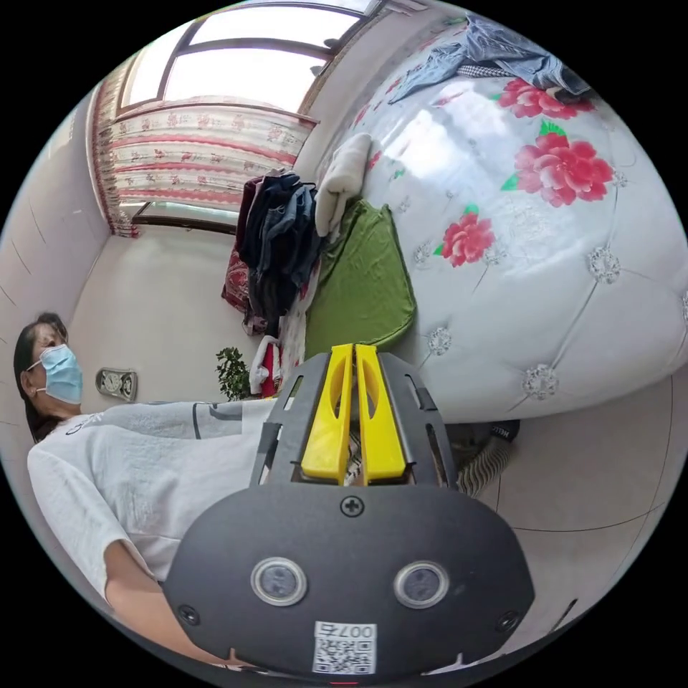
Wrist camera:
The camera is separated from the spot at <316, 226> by 744 millimetres.
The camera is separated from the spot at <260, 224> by 692 millimetres.
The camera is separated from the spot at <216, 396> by 1827 millimetres.
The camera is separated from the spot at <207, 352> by 1912 millimetres.
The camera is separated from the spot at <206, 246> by 2099 millimetres.
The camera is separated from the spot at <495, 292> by 193 millimetres.
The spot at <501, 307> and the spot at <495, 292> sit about 20 millimetres from each other.
